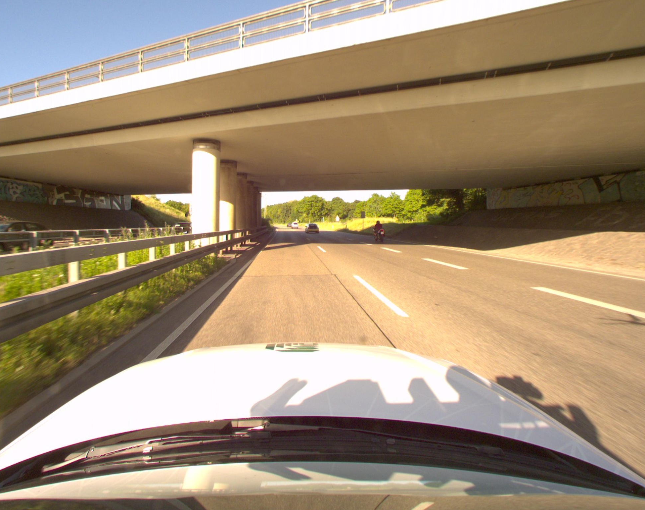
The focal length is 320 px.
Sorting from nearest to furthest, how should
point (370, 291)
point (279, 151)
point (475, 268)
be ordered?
point (370, 291) < point (475, 268) < point (279, 151)

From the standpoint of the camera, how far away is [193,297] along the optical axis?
6.69 m

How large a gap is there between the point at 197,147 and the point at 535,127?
13780 mm

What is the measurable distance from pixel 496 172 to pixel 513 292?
19058 millimetres

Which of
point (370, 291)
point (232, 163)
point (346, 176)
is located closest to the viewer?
point (370, 291)

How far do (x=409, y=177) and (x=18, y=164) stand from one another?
2946 cm

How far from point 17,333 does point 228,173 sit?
57.9 ft

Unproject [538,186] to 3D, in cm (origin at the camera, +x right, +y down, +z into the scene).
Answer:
(1810, -585, 2906)

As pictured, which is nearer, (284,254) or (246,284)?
(246,284)

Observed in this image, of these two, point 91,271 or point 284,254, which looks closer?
point 91,271

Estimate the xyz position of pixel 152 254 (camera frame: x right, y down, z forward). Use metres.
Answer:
(-4.67, 0.00, 8.31)

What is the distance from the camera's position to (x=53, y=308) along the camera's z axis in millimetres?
3246

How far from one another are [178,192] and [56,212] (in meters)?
14.3

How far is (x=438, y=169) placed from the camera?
2218 cm

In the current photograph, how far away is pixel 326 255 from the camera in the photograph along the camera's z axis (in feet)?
51.3

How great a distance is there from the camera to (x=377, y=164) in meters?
20.4

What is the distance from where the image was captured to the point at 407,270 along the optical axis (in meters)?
10.4

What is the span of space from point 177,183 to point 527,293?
32.1 metres

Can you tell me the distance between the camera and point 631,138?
14.4m

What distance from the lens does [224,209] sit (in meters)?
19.3

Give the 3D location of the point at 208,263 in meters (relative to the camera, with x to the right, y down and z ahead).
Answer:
(-3.61, 0.27, 9.79)

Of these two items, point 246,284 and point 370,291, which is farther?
point 246,284

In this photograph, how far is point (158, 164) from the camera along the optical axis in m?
20.5
